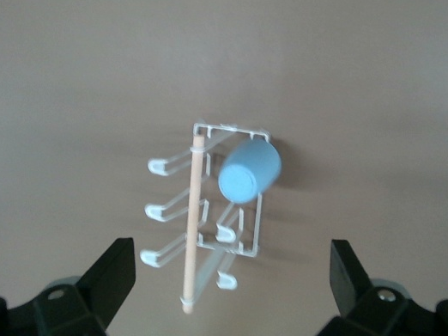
[request] Judging by the image, how wide do you think the light-blue tumbler is, in centimeters? Just the number.
[reply] 7.0
